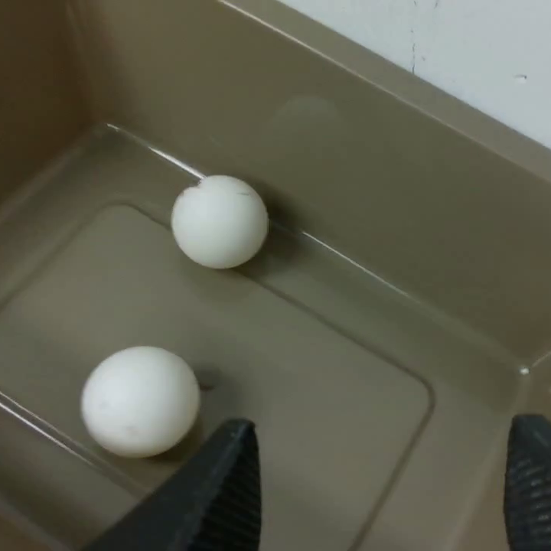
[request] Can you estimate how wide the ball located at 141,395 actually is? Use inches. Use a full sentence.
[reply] The ball located at 141,395 is roughly 1.6 inches across.
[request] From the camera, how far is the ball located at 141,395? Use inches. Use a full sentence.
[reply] The ball located at 141,395 is at a depth of 9.5 inches.
